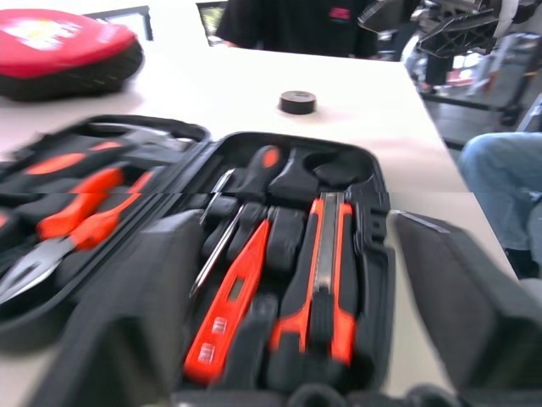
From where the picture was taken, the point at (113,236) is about nineteen centimetres away.
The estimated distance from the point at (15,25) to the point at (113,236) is forty-nine centimetres.
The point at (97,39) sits forty-eight centimetres from the camera.
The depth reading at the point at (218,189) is twenty-five centimetres.
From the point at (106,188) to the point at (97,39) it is thirty-five centimetres.
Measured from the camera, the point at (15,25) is forty-eight centimetres away.
